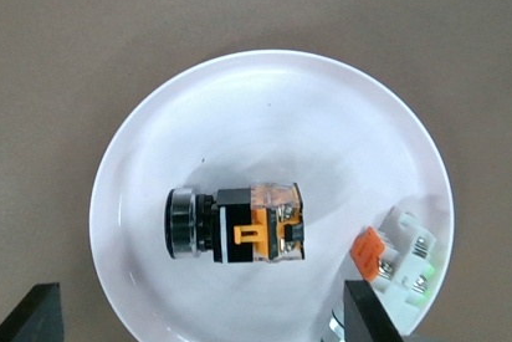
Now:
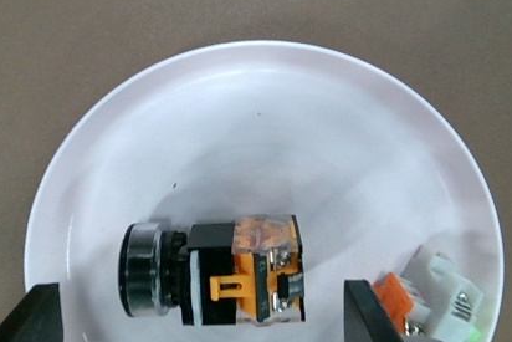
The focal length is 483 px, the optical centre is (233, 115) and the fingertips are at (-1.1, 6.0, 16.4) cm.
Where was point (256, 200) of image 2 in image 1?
[266, 171]
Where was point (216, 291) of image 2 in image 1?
[239, 237]
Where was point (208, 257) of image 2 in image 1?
[232, 211]
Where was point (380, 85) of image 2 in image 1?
[363, 84]
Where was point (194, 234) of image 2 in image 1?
[220, 196]
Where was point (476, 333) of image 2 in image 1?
[431, 269]
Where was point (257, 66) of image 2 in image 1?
[267, 68]
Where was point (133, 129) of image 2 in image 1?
[170, 118]
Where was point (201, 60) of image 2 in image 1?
[224, 64]
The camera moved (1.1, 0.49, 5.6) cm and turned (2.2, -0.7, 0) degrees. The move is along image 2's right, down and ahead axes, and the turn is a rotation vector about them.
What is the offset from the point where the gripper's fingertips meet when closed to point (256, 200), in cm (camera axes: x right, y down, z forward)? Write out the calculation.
Match in image 1: (266, 171)
Lens distortion: small
Without the rotation = (266, 171) rotated by (-2.2, 0.7, 0) degrees = (272, 190)
Disparity in x = 272 - 256 = 16 px
Pixels from centre = 272 - 233 = 39 px
Depth = (focal length * move right - pixels from centre * move ahead) / disparity = (483 * 1.1 - 39 * 5.6) / 16 = (531.3 - 218.4) / 16 = 312.9 / 16 = 19.6 cm
Right of the camera = (x - centre x) * depth / focal length = (256 - 233) * 19.6 / 483 = 0.9 cm
Down from the camera = (y - centre y) * depth / focal length = (200 - 115) * 19.6 / 483 = 3.4 cm
Offset = (right, down, depth) - fingertips = (0.9, 3.4, 19.6) - (-1.1, 6.0, 16.4) = (2.0, -2.6, 3.2) cm
Would closing now pinch that exact spot? no
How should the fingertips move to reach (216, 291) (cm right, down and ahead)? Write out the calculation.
Match in image 1: (239, 237)
Lens distortion: small
Without the rotation = (239, 237) rotated by (-2.2, 0.7, 0) degrees = (245, 257)
Disparity in y = 257 - 291 = -34 px
Pixels from centre = 257 - 115 = 142 px
Depth = (focal length * move down - pixels from centre * move ahead) / disparity = (483 * 0.49 - 142 * 5.6) / (-34) = (236.67 - 795.2) / (-34) = -558.53 / (-34) = 16.4 cm
Right of the camera = (x - centre x) * depth / focal length = (216 - 233) * 16.4 / 483 = -0.6 cm
Down from the camera = (y - centre y) * depth / focal length = (291 - 115) * 16.4 / 483 = 6.0 cm
Offset = (right, down, depth) - fingertips = (-0.6, 6.0, 16.4) - (-1.1, 6.0, 16.4) = (0.5, 0.0, 0.0) cm
Would closing now pinch that exact spot? yes
